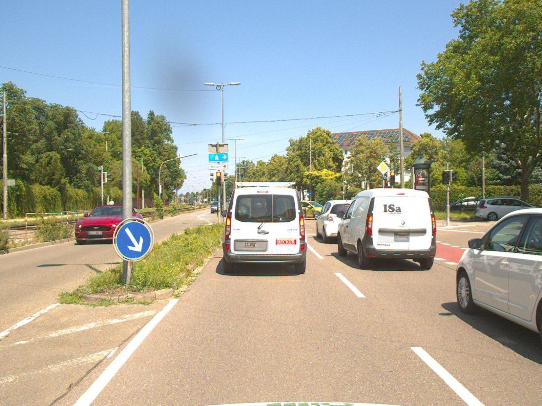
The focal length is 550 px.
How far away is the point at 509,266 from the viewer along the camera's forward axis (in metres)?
6.28

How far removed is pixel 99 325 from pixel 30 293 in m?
3.26

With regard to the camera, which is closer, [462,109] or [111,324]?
[111,324]

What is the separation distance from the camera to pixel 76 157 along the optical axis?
7645 cm

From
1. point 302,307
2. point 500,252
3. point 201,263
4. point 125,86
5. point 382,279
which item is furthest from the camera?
point 201,263

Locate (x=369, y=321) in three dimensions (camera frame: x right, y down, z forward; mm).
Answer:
(1241, 1435, 6915)

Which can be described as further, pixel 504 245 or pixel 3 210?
pixel 3 210

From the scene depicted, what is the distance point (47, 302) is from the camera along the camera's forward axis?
8.29m

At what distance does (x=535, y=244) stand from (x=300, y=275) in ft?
18.7

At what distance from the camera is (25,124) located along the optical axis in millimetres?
48807

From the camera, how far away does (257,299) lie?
8.58 meters

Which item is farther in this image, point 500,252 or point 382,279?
point 382,279

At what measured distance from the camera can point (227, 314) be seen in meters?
7.37

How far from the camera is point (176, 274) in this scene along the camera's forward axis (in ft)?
32.7

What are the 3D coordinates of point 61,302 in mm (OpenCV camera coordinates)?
(-3183, 1438, 8367)

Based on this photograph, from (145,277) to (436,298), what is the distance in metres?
4.78

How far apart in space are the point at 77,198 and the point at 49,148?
853 centimetres

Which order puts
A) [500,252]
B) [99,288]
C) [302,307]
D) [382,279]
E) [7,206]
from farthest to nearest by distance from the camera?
[7,206] → [382,279] → [99,288] → [302,307] → [500,252]

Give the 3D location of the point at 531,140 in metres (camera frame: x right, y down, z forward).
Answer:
(21.98, -5.05, 45.76)

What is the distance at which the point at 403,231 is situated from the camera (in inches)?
475

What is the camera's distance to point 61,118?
235ft

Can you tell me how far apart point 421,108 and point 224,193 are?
2163 centimetres

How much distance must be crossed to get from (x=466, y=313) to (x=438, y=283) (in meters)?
2.90
